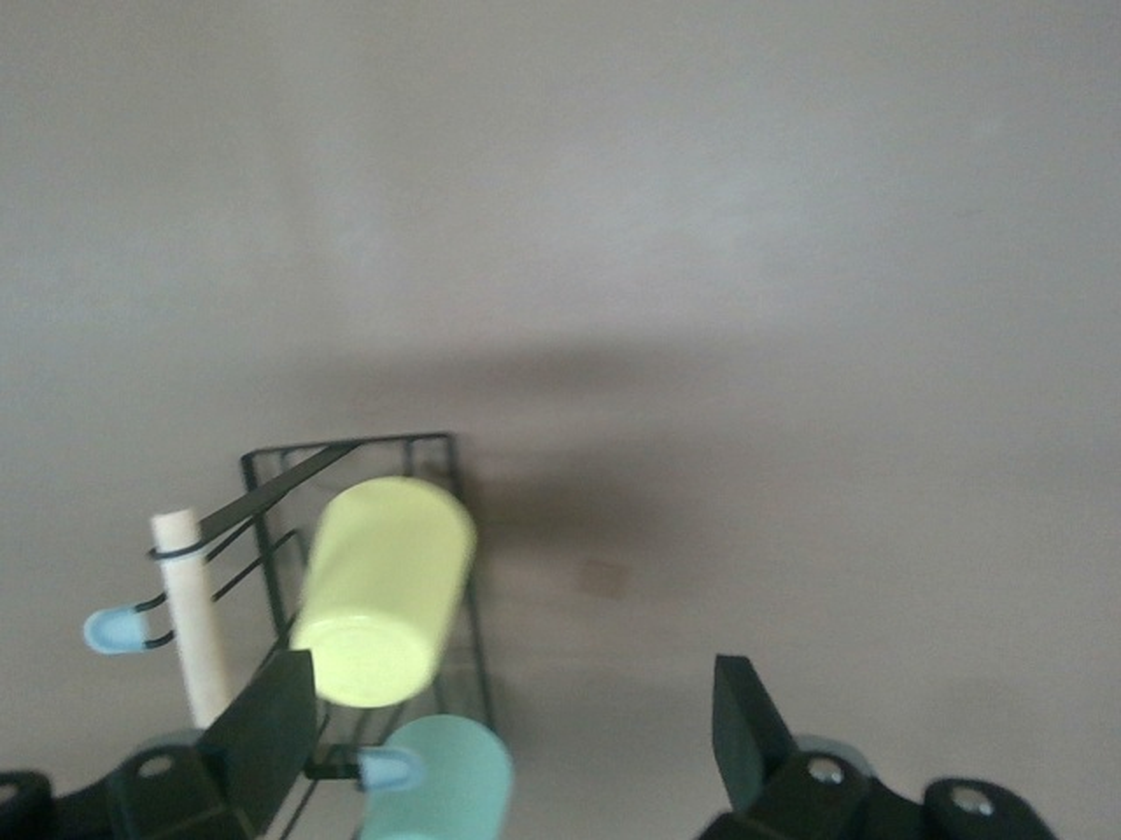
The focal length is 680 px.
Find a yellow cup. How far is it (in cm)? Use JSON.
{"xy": [394, 541], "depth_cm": 29.5}
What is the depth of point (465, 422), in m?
0.406
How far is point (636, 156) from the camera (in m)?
0.370
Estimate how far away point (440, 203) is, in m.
0.382
